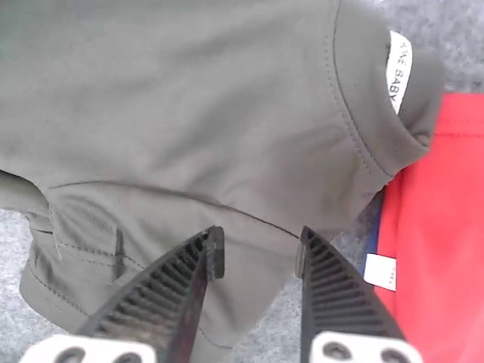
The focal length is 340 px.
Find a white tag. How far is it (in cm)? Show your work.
Pixel: (380, 268)
Endpoints: (379, 286), (384, 256)
Apparent span = sqrt((384 - 379)^2 + (286 - 256)^2) = 30 px
True span: about 1.4 cm
Distance = focal length * true span / apparent span = 340 * 1.4 / 30 = 15.9 cm
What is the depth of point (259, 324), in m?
0.209
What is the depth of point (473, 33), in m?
0.173
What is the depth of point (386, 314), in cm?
8.7
